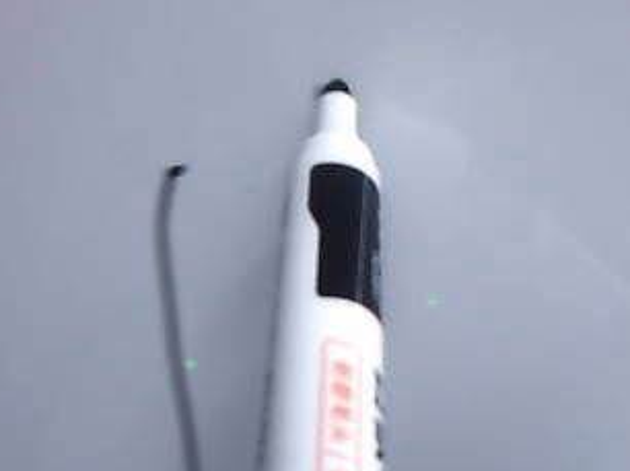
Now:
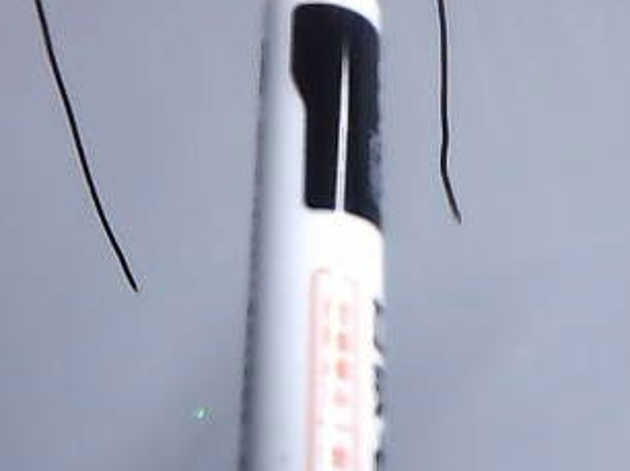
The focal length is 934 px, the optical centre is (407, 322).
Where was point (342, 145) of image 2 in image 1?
moved
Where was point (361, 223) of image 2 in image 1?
moved
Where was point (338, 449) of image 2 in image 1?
moved
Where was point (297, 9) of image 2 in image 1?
moved
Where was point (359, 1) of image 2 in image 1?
moved
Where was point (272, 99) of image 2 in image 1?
moved
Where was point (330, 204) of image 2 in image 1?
moved
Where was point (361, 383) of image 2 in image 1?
moved
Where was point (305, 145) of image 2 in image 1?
moved
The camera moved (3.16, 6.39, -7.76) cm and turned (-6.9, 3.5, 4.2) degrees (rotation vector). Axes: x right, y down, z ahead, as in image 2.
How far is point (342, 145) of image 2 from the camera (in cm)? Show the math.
Same point in image 1: it moved, so can't triangulate
Depth by eye ≈ 9.1 cm
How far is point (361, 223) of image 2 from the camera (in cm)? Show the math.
Same point in image 1: it moved, so can't triangulate
Depth by eye ≈ 8.9 cm
